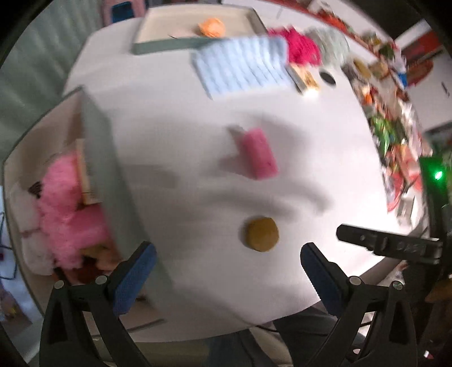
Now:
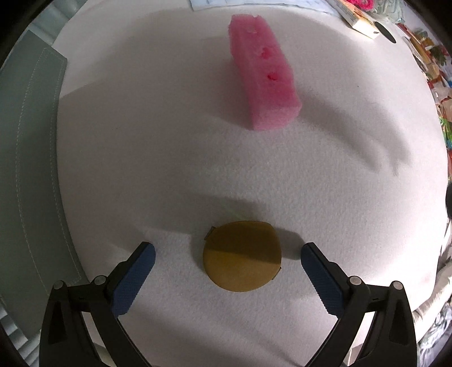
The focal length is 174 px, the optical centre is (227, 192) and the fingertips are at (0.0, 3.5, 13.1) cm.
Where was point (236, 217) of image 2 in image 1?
[256, 216]
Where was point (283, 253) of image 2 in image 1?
[280, 231]
